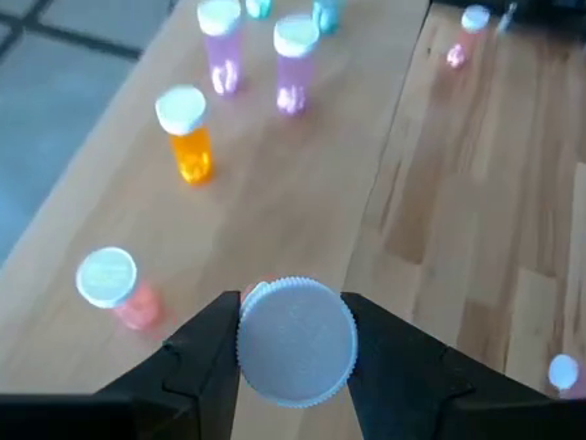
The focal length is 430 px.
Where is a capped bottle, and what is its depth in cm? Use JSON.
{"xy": [294, 341], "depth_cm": 9.1}
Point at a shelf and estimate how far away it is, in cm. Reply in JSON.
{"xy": [270, 197], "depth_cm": 26.9}
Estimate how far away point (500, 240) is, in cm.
41.0
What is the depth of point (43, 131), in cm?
149.1
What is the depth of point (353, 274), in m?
0.40
